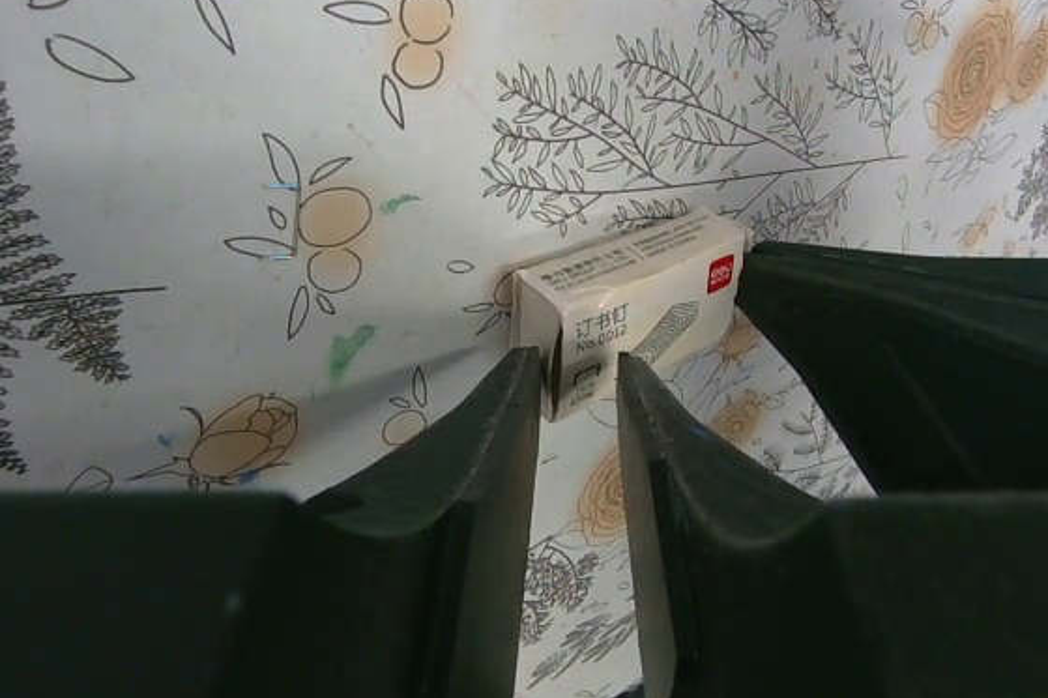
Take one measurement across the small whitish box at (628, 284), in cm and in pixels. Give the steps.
True size ≈ 3.3 cm
Opposite edges: (606, 236), (665, 365)
Size in pixels = √((665 − 606)² + (365 − 236)²) = 142 px
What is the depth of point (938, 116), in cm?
23.5
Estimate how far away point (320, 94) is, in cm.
11.4
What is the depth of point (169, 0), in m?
0.10
